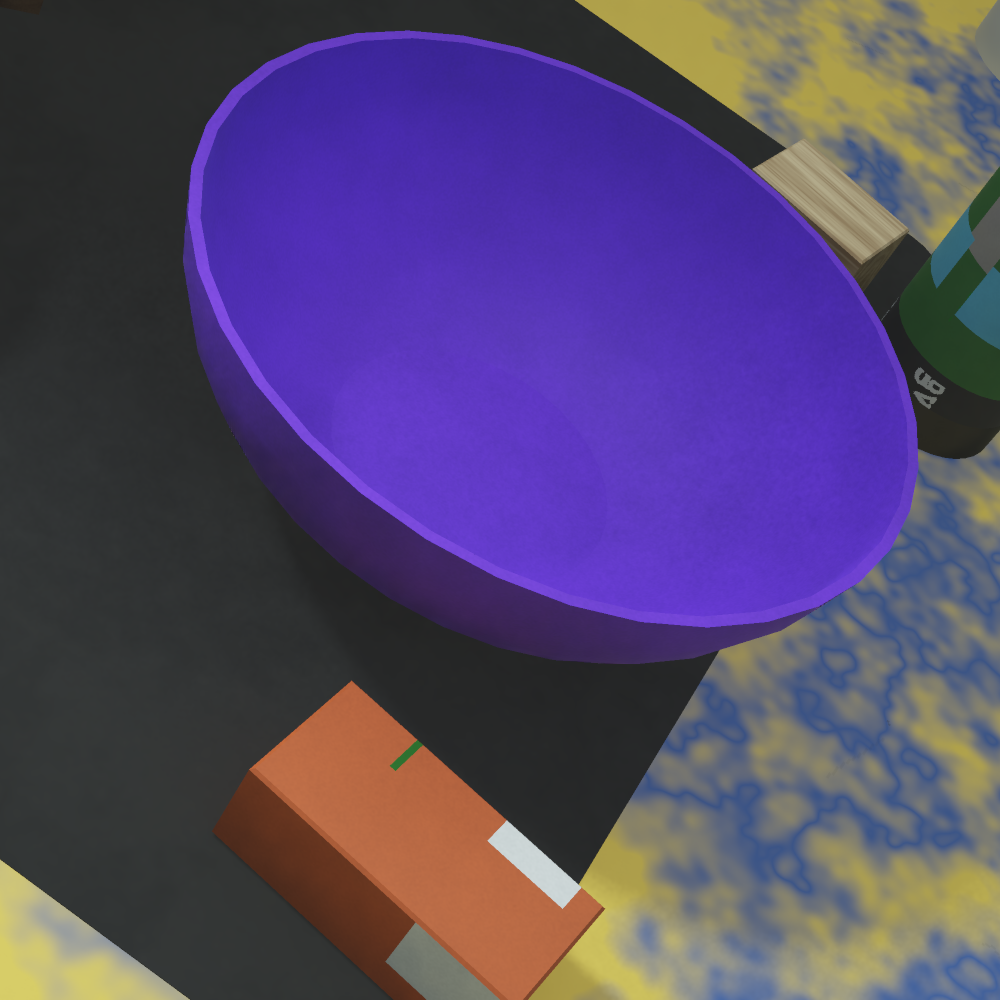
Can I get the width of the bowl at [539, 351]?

Looks like 19.0cm.

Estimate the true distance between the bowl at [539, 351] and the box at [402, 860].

About 19.9cm.

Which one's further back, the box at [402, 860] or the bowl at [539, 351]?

I think the bowl.

